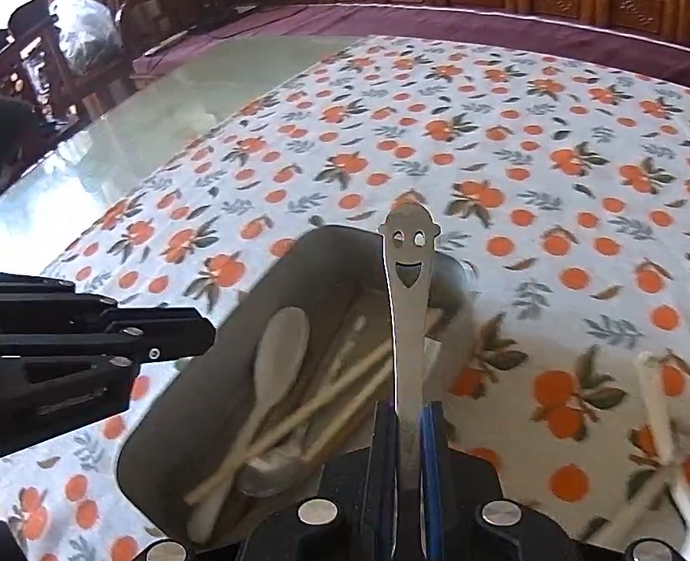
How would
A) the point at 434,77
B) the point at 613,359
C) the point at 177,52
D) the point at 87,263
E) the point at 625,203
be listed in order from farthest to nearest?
the point at 177,52
the point at 434,77
the point at 87,263
the point at 625,203
the point at 613,359

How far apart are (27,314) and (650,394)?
321 millimetres

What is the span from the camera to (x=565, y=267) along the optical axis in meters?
0.321

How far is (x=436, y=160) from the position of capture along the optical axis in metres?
0.446

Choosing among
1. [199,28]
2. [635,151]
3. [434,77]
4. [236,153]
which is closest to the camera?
[635,151]

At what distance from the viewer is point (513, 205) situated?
378 mm

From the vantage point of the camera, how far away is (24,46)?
94.5 centimetres

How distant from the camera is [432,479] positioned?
88mm

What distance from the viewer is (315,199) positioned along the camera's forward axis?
438mm

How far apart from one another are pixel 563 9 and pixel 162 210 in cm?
114.2

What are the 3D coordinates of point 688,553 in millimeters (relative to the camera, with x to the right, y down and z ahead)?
(156, 128, 157)

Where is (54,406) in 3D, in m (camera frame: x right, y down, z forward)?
(-0.090, 0.037, 0.126)

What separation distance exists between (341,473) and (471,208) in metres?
0.324

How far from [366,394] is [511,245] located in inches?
6.31

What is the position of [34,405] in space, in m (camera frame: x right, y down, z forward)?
(-0.094, 0.035, 0.120)

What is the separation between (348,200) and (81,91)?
1.594 m

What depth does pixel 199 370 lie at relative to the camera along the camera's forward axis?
0.267 m

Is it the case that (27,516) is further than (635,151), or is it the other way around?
(635,151)

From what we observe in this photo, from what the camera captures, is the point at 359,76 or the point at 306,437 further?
the point at 359,76

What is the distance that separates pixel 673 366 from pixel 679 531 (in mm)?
106

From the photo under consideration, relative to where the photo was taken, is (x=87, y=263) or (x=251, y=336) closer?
(x=251, y=336)

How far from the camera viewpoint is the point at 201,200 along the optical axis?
1.582ft

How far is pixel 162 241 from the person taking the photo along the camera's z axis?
0.447 meters
